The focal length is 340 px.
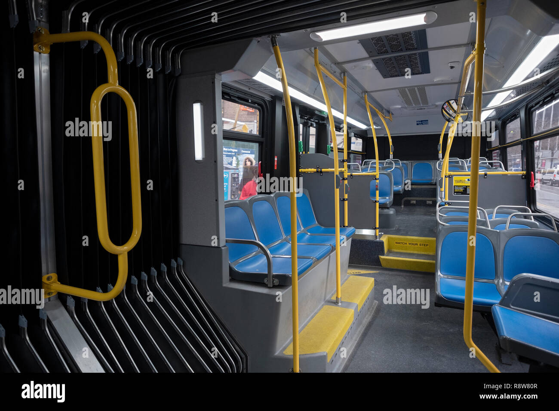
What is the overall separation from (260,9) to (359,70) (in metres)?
3.26

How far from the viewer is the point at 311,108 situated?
238 inches

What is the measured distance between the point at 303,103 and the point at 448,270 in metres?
3.45

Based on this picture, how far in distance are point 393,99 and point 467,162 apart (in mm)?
3625

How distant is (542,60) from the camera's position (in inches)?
136

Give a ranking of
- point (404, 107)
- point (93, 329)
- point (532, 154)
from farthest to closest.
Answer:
point (404, 107) > point (532, 154) > point (93, 329)

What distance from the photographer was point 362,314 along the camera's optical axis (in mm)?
3619

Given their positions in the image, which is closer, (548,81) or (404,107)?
(548,81)

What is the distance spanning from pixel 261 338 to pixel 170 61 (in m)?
2.21

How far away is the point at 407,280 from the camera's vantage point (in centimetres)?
505

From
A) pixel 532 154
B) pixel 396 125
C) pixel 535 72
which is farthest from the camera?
pixel 396 125

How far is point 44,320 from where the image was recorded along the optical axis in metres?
1.85

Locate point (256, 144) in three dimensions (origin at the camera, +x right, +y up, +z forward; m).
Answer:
(-0.33, 0.88, 4.89)

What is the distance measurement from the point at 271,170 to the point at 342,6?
3310 millimetres

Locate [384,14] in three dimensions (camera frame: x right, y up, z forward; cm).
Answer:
(61, 112, 198)

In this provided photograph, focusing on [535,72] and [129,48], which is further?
[535,72]

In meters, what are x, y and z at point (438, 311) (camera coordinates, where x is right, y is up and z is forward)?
(1.83, -1.22, 3.90)

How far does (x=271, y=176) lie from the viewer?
516 cm

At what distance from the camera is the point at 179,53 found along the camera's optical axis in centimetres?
260

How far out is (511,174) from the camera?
590 centimetres

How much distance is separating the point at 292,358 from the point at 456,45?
3.83 meters

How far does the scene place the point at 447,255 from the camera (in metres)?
3.48

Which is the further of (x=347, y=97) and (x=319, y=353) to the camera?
(x=347, y=97)
